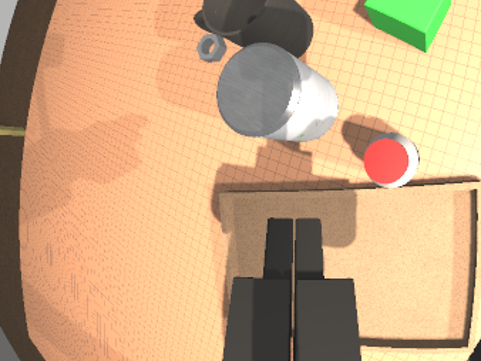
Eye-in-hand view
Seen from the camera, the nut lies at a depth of 15 inches.
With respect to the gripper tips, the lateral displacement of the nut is 4 inches left.
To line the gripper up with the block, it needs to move 4 inches right.
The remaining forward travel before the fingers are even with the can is 4 inches.
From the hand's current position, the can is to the left.
